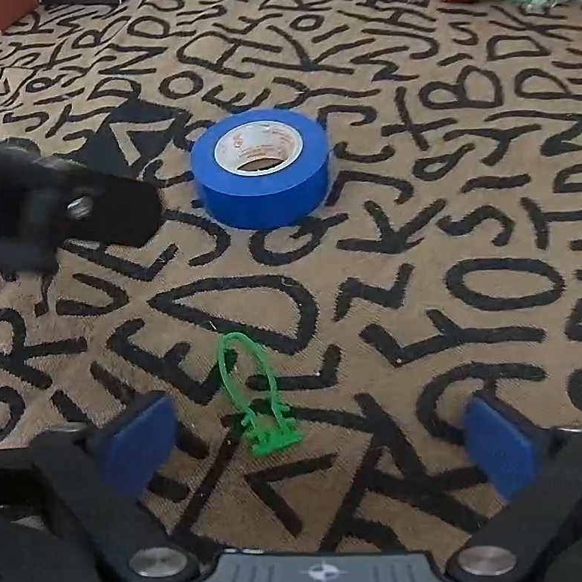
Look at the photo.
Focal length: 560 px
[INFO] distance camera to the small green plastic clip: 0.167 m
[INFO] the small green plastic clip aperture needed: 0.016 m
